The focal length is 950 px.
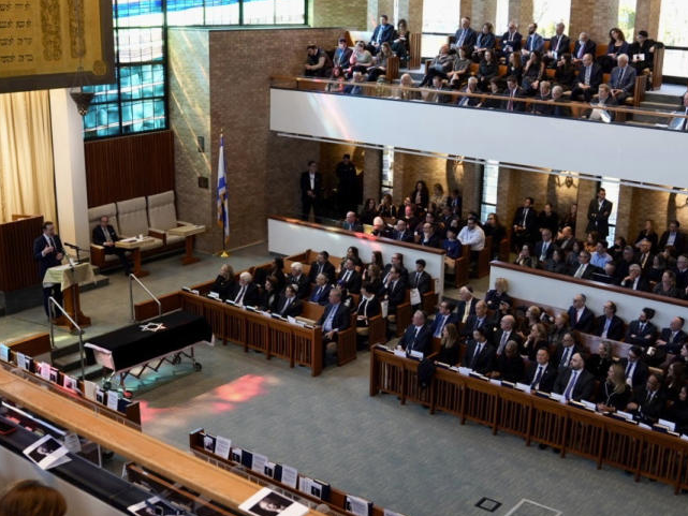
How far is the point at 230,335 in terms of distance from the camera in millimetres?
13149

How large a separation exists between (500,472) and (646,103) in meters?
7.69

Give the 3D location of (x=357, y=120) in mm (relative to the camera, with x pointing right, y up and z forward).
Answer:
(243, 2411, 16685)

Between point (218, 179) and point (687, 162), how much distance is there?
7.67 metres

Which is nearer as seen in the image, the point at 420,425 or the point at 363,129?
the point at 420,425

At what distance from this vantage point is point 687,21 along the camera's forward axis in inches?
706

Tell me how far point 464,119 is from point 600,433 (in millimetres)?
6871

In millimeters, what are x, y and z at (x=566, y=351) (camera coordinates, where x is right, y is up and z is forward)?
(2566, -1080, 10954)

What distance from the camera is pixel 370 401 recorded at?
11.5 meters

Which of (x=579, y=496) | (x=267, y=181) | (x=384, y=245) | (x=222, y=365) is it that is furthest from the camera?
(x=267, y=181)

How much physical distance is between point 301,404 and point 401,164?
8.10 m

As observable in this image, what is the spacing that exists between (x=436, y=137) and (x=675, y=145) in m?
3.99

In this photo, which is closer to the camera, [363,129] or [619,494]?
[619,494]

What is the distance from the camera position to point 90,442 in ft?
11.8

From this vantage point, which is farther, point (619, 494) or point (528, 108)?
point (528, 108)

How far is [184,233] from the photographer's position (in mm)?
16477

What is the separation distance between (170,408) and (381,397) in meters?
2.57

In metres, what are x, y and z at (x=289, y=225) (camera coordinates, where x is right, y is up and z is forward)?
(-0.96, 0.57, 16.64)

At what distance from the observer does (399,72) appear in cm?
1784

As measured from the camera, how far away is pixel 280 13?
64.9ft

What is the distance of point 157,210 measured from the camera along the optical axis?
17147 mm

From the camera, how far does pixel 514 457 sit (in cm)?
1014

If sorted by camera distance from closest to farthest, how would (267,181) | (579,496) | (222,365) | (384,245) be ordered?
(579,496) → (222,365) → (384,245) → (267,181)
